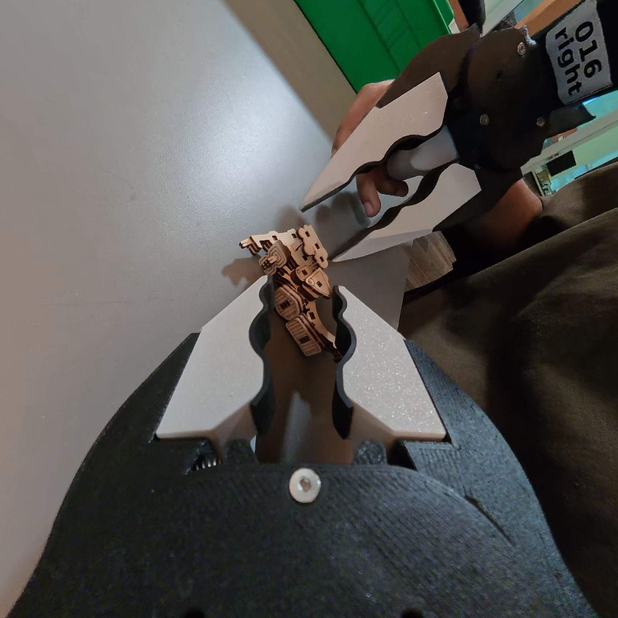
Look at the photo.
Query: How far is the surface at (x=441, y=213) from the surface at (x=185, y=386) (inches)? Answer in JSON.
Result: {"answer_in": 6.4}
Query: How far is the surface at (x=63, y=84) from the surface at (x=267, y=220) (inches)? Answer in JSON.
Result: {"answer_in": 4.3}
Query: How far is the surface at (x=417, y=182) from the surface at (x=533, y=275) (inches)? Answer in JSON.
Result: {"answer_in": 8.7}
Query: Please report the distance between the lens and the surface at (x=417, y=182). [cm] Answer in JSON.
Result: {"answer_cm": 37.9}
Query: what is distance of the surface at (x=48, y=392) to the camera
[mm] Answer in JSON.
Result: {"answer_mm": 87}
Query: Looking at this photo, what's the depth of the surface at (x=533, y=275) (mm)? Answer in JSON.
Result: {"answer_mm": 228}
